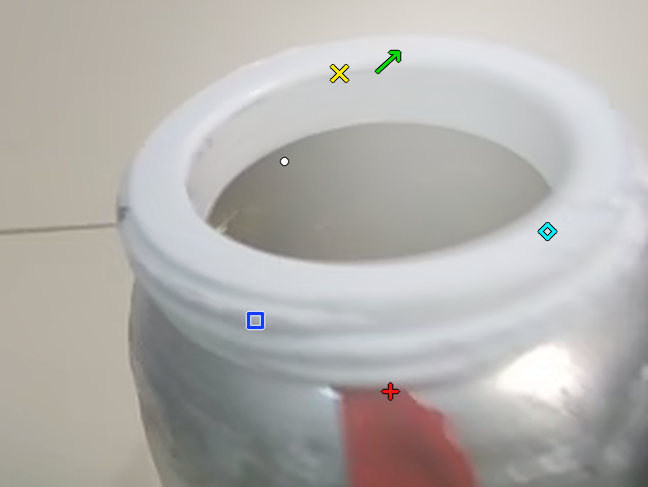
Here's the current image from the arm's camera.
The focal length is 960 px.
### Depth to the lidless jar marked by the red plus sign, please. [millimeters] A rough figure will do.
approx. 66 millimeters

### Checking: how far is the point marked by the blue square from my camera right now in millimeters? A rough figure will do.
approx. 65 millimeters

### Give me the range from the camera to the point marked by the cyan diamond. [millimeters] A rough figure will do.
approx. 71 millimeters

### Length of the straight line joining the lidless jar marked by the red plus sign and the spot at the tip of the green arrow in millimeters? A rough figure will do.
approx. 36 millimeters

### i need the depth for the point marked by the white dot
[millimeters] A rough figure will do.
approx. 90 millimeters

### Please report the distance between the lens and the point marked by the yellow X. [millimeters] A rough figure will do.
approx. 88 millimeters

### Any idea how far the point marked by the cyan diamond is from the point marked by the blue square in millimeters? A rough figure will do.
approx. 22 millimeters

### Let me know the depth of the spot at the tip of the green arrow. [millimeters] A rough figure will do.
approx. 89 millimeters

